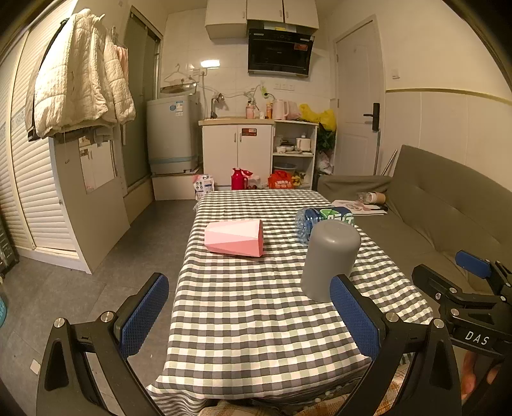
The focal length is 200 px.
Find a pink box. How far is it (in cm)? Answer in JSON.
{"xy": [240, 237], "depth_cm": 31.6}
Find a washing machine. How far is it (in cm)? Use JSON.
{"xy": [173, 117], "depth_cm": 160.8}
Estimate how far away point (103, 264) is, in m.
1.00
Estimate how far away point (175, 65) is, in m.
1.74
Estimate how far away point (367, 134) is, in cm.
143.1
